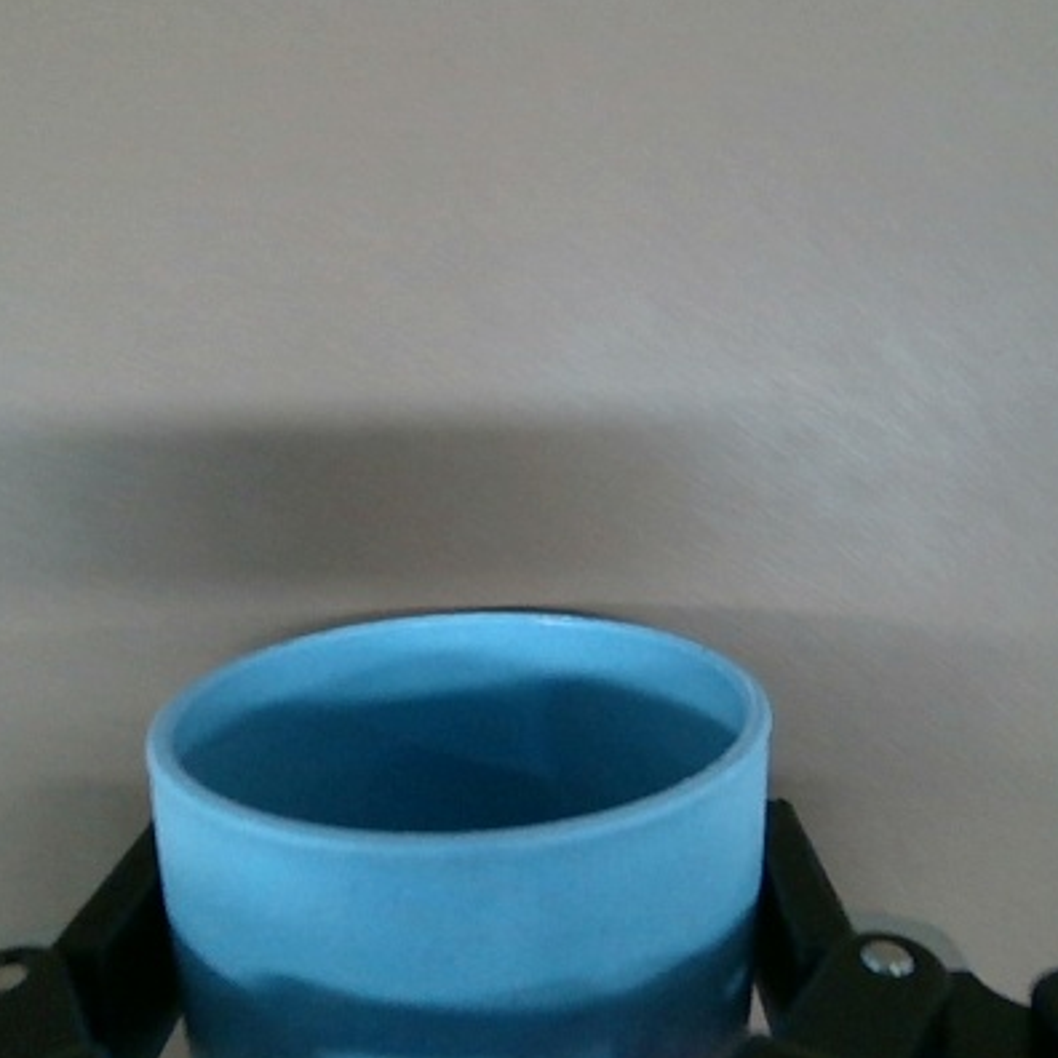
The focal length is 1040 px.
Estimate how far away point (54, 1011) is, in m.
0.102
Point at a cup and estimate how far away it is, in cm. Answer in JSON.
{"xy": [460, 840], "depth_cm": 10.0}
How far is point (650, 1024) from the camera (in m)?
0.110
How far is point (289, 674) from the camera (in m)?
0.157
